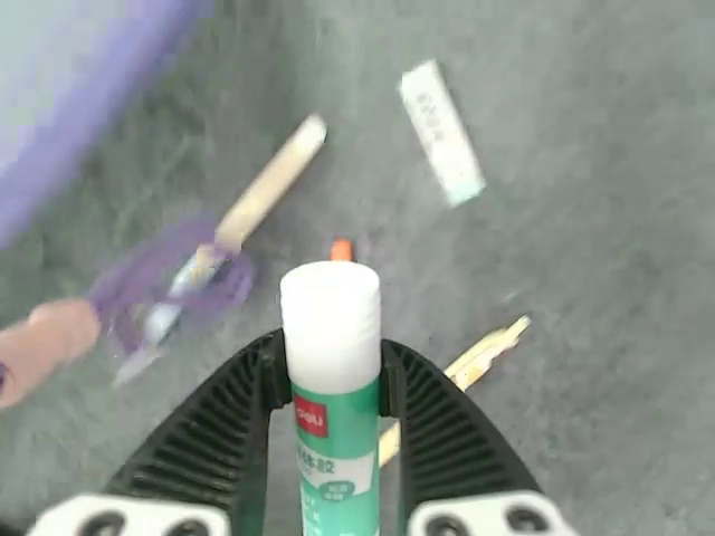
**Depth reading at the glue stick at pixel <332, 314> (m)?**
0.109 meters

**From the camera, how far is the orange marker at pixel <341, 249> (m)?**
0.246 meters

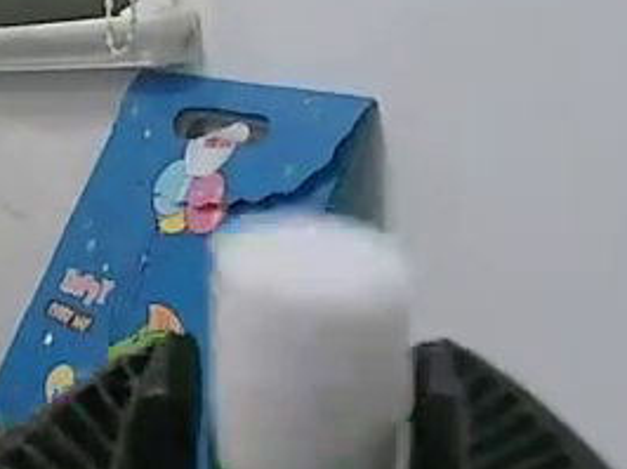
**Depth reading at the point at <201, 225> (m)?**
0.565 meters

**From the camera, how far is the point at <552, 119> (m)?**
0.489 meters

